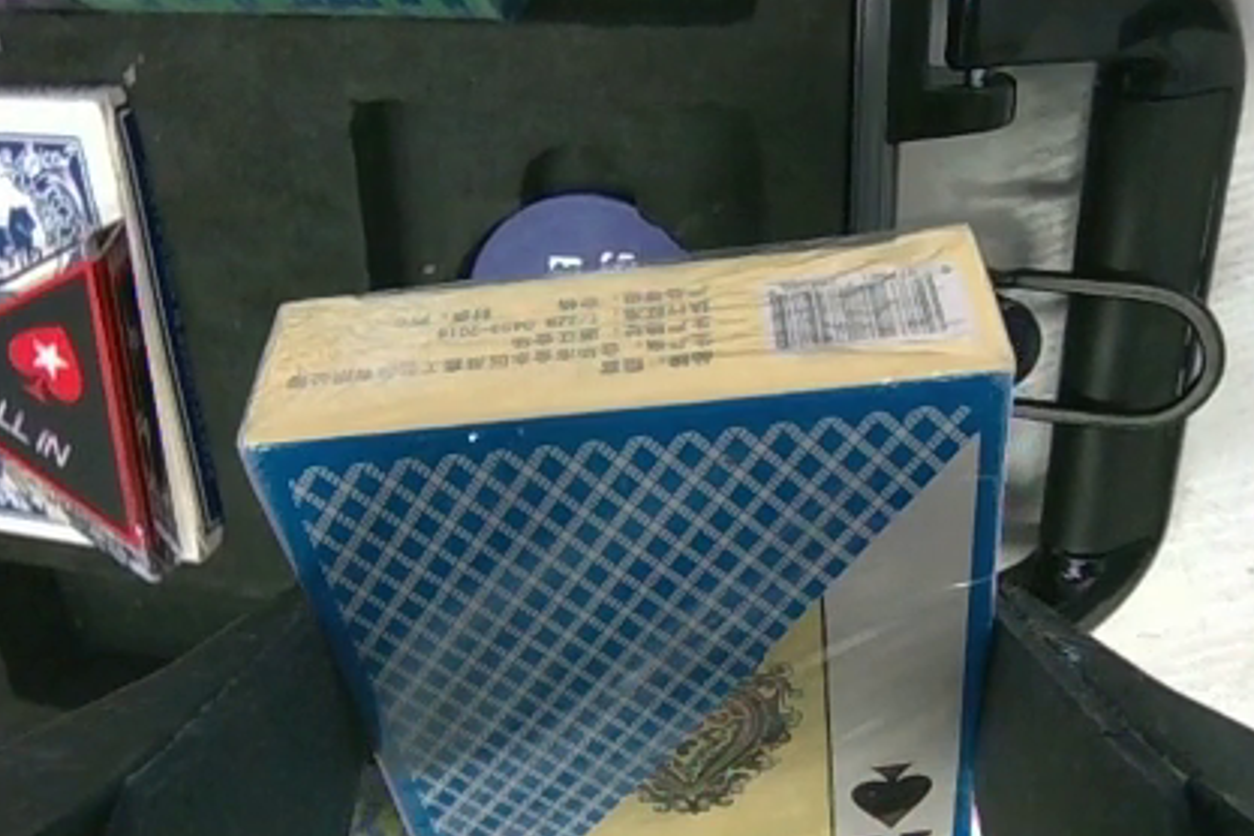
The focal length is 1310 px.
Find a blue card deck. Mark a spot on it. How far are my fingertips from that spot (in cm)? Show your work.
Where the fingertips would meet: pixel (667, 600), depth ≈ 14.9 cm
Blue card deck: pixel (645, 593), depth ≈ 12.2 cm
Forward = object depth - fingertip depth = 12.2 - 14.9 = -2.7 cm
Right of the fingertips ≈ -0.2 cm
Down from the fingertips ≈ -0.4 cm
Total distance = √(forward² + right² + down²) = √((-2.7)² + (-0.2)² + (-0.4)²) = 2.7 cm
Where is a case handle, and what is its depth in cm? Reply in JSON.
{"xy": [1117, 233], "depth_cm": 22.3}
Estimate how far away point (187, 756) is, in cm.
9.1
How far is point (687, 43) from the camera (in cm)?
19.2
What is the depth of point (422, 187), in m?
0.223
